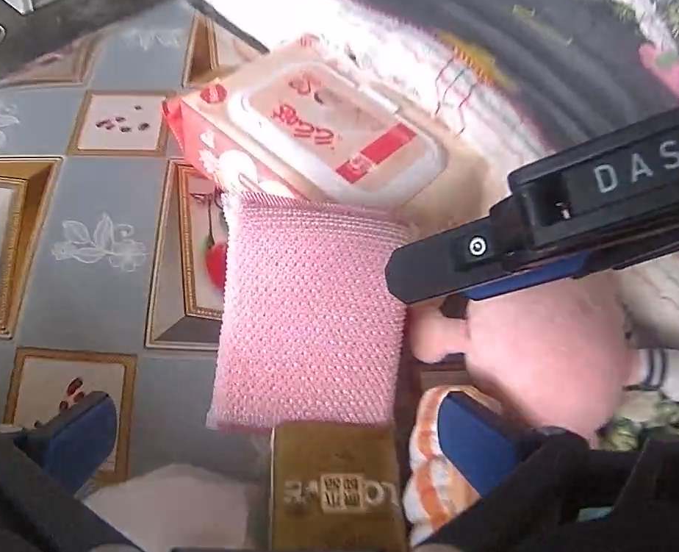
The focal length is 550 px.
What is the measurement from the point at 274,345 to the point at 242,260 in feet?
0.132

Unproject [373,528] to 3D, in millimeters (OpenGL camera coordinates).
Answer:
(16, -102, -206)

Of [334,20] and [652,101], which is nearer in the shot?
[334,20]

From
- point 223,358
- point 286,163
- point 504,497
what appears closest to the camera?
point 504,497

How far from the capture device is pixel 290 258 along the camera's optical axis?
0.791 feet

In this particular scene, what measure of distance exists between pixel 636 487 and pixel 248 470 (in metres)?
0.202

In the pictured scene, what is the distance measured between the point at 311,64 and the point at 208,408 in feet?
0.713

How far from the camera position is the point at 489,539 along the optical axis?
0.221 ft

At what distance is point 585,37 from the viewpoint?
462mm

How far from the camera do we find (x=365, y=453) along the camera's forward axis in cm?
22.9

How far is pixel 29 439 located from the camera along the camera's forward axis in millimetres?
89

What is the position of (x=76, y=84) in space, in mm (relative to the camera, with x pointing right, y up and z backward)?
(-200, 149, -372)

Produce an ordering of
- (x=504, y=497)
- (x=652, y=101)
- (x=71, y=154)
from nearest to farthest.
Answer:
(x=504, y=497), (x=71, y=154), (x=652, y=101)

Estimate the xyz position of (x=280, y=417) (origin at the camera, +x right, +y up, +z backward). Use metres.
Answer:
(-0.026, -0.064, -0.243)

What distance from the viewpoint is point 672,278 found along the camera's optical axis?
11.19 inches

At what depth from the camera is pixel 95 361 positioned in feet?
0.865

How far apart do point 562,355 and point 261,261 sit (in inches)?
5.59

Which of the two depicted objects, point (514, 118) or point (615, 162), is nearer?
point (615, 162)

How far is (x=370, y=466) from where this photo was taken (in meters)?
0.224

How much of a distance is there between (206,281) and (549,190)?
0.710ft

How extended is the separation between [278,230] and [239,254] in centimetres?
2.0

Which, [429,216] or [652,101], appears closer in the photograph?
[429,216]

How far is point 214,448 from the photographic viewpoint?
250 millimetres
